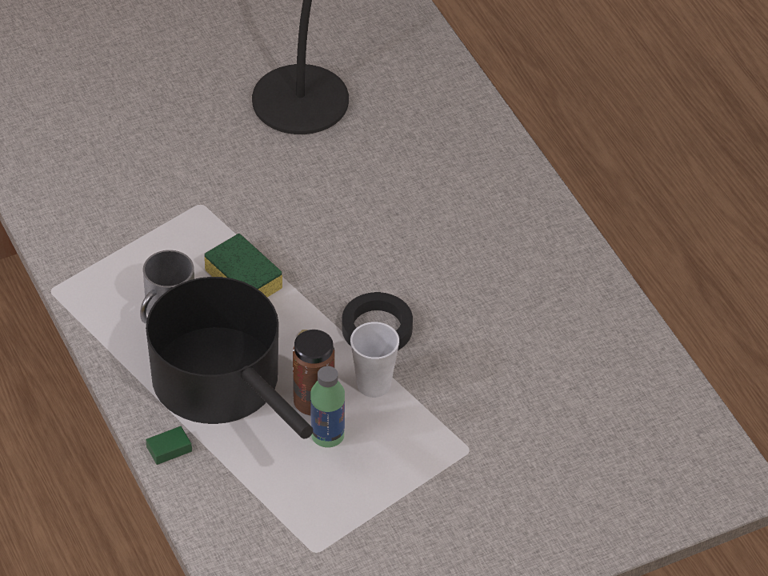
**Question:** Does the surface at (274,358) sit beyond the 9 m mark from the camera?
A) Yes B) No
**Answer:** B

**Question:** Need depth of the jar at (308,365) from the camera.
A) 2.67 m B) 3.90 m
**Answer:** B

**Question:** How far is the bottle at (328,409) to the cup at (374,357)?
A) 0.17 m B) 0.24 m C) 0.48 m D) 0.34 m
**Answer:** A

**Question:** For this image, determine the depth of the bottle at (328,409).
A) 1.88 m B) 3.88 m C) 2.70 m
**Answer:** B

**Question:** What is the depth value of the surface at (311,419)?
A) 7.59 m B) 3.93 m
**Answer:** B

